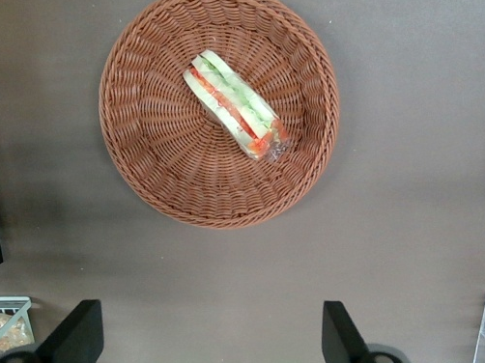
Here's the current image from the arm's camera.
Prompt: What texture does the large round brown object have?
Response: It has a woven, wicker-like texture.

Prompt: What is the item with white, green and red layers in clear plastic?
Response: It is a wrapped sandwich.

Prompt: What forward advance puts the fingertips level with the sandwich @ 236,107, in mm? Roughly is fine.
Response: 259

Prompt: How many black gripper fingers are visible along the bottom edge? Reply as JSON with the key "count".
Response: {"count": 2}

